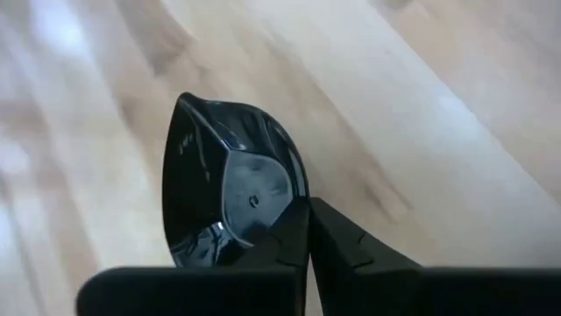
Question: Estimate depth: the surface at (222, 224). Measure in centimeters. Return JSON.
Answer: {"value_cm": 10.7}

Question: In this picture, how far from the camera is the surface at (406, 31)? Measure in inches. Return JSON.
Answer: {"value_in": 4.7}

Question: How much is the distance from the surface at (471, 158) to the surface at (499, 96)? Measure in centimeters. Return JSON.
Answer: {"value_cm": 2.5}

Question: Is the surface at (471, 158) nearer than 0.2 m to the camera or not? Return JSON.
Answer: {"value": true}

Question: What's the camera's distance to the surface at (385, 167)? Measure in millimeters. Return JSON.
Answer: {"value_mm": 123}

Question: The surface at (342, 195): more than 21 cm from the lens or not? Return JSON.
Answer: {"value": false}

